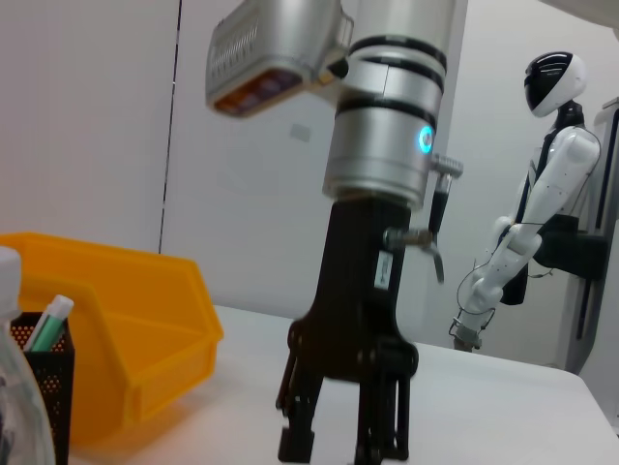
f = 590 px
<question>How far back from the lens is the spot at column 477, row 191? Give it in meters. A rough figure will do.</question>
<answer>I'd say 2.4 m.</answer>
<question>The spot at column 540, row 70 vs the spot at column 331, row 443: how much deeper into the scene is the first? Give it in meters. A rough figure will do.</question>
<answer>Around 1.4 m, I think.</answer>
<question>Looking at this photo, what's the depth of the green-and-white stick seen at column 48, row 325? Give it in meters. A rough figure will do.</question>
<answer>Around 0.3 m.</answer>
<question>In this picture, how far from the camera is the spot at column 542, row 108? Give it in meters. A rough figure will do.</question>
<answer>It's about 1.9 m away.</answer>
<question>How much more distant from the viewpoint is the spot at column 536, row 229 than the spot at column 212, row 204? Give it in meters. A rough figure will do.</question>
<answer>It's 0.9 m deeper.</answer>
<question>Could you estimate how far the spot at column 502, row 441 is from the camera? Give it in meters. A rough figure will do.</question>
<answer>About 0.5 m.</answer>
